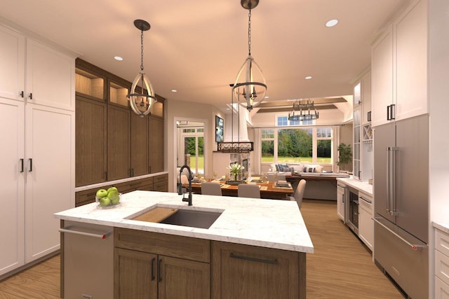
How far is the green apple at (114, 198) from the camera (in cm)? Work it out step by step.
Endpoints: (113, 189), (113, 205)
Actual size ~ 14.1 cm
Size in pixels = 205 - 189 = 16 px
Focal length ~ 200 px
Distance from the camera = focal length * actual size / size in pixels = 200 * 14.1 / 16 = 176.2 cm
